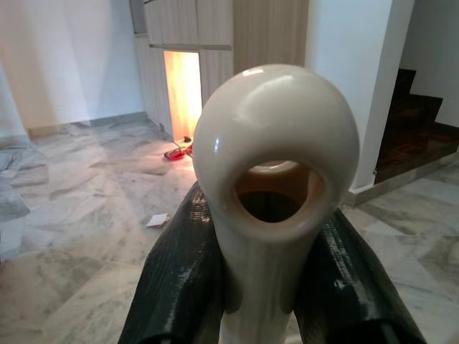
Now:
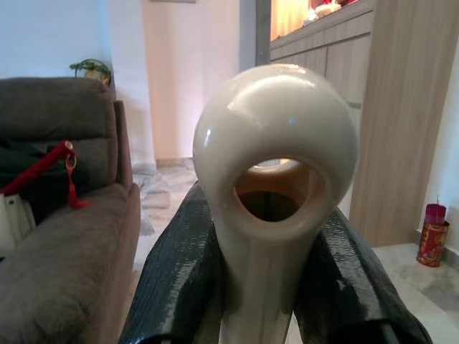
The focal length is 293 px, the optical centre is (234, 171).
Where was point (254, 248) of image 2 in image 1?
on the gripper
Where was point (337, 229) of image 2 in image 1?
on the gripper
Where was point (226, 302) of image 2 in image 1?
on the gripper
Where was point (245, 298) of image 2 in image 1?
on the gripper
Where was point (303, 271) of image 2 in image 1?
on the gripper
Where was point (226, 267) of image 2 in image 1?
on the gripper
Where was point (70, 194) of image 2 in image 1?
out of view
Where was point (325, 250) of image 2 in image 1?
on the gripper
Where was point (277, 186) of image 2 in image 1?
on the gripper
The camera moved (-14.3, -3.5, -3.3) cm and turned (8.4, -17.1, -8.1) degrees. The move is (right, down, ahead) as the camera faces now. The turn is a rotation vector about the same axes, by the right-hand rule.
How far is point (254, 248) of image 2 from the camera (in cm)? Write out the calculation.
Match in image 1: it moves with the camera, so can't triangulate
Depth ≈ 5.9 cm
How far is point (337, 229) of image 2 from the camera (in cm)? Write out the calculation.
Match in image 1: it moves with the camera, so can't triangulate
Depth ≈ 7.0 cm
